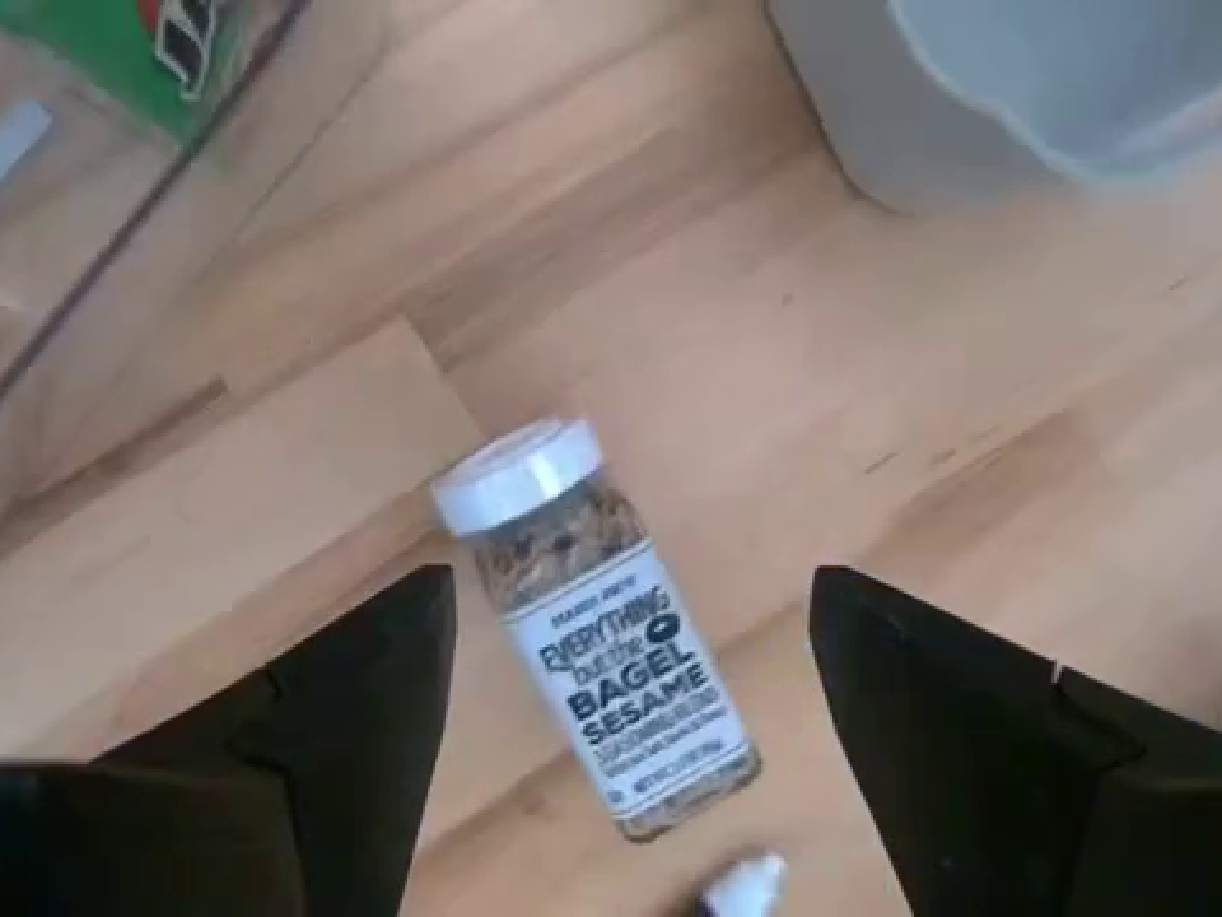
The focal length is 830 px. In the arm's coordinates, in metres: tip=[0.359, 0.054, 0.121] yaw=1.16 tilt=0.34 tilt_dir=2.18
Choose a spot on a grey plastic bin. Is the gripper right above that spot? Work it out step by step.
Grey plastic bin: at (1093, 87)
Spot straight below the gripper: (539, 522)
Offset right in the image: about 0.172 m
Offset up in the image: about 0.124 m
Image right, in the arm's axes = (cos(yaw), sin(yaw)) = (cos(1.16), sin(1.16)) = (0.399, 0.917)
Image up, in the arm's axes = (-sin(yaw), cos(yaw)) = (-0.917, 0.399)
Move = offset right * image right + offset up * image up = 0.172 * (0.399, 0.917) + 0.124 * (-0.917, 0.399) = (-0.045, 0.207) m
New position = tip + move = (0.359, 0.054) + (-0.045, 0.207) = (0.314, 0.261) m
Length of the move = sqrt((-0.045)^2 + 0.207^2) = 0.212 m
Lined up (within 0.02 m)? 0.212 >= 0.02, so no
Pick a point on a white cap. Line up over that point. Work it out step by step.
White cap: at (515, 475)
Spot straight below the gripper: (539, 522)
Offset right in the image: about -0.006 m
Offset up in the image: about 0.012 m
Image right, in the arm's axes = (cos(yaw), sin(yaw)) = (cos(1.16), sin(1.16)) = (0.399, 0.917)
Image up, in the arm's axes = (-sin(yaw), cos(yaw)) = (-0.917, 0.399)
Move = offset right * image right + offset up * image up = -0.006 * (0.399, 0.917) + 0.012 * (-0.917, 0.399) = (-0.013, -0.001) m
New position = tip + move = (0.359, 0.054) + (-0.013, -0.001) = (0.346, 0.053) m
Length of the move = sqrt((-0.013)^2 + (-0.001)^2) = 0.013 m
Lined up to begin with (within 0.02 m)? 0.013 < 0.02, so yes
